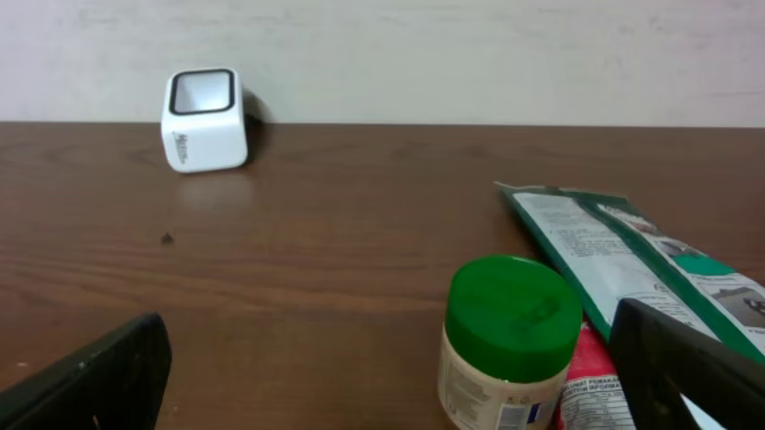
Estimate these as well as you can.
How far off are the gripper fingertips from the jar? (in centimeters) No need to be exact. Reply in plain English.
Answer: Right now, the jar is 13 cm from the gripper tips.
Identify whether the package near x=620, y=261 is left or right of the gripper in the image. Reply in plain English.
Answer: Relative to the gripper, the package near x=620, y=261 is on the right.
How far ahead of the fingertips, along the approach axis, is the package near x=620, y=261? (in centimeters) No need to be exact. Reply in plain English.
Answer: The approach depth from the fingertips to the package near x=620, y=261 is about 18 cm.
